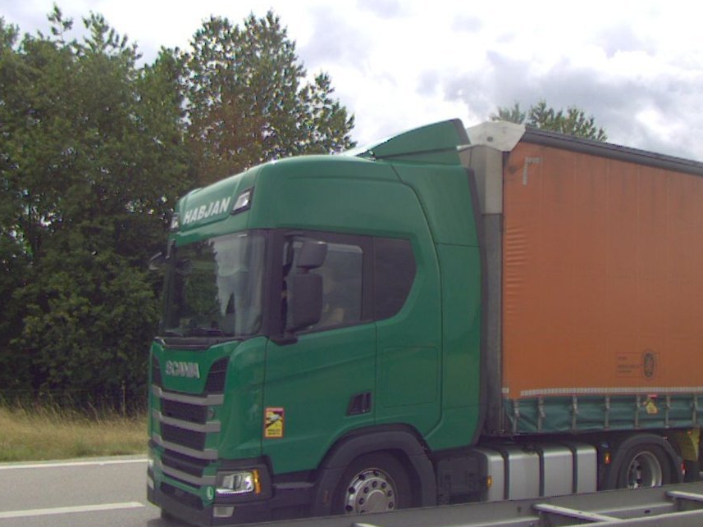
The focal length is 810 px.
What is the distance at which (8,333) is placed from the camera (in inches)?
1150

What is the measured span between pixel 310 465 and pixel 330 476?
0.36 metres

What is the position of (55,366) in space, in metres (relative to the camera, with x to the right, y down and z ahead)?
(-10.25, 3.41, 26.91)

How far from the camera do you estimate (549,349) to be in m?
8.63

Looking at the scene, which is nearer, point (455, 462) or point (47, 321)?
point (455, 462)

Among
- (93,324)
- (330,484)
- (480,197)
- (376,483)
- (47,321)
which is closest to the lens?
(376,483)

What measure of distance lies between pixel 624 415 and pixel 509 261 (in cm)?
226

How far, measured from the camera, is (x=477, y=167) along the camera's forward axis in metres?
8.53

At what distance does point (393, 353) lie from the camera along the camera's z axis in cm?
750

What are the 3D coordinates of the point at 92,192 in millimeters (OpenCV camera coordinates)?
(-9247, -2449, 28441)

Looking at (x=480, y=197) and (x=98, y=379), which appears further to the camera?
(x=98, y=379)

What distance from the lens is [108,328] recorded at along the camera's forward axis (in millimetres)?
27353

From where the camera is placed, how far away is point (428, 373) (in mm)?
7714

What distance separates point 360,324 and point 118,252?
22.9 meters

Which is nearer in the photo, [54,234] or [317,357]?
[317,357]

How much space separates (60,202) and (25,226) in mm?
6939

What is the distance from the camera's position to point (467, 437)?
7757 mm

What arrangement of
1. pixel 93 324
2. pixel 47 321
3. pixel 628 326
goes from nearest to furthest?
pixel 628 326 → pixel 93 324 → pixel 47 321

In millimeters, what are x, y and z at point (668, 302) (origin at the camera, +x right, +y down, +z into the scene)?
(3644, 453, 9733)

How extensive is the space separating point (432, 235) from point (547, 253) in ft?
4.90

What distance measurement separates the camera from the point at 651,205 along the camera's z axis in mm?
9627

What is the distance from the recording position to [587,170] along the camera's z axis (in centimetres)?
907

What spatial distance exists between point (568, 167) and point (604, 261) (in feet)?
3.44
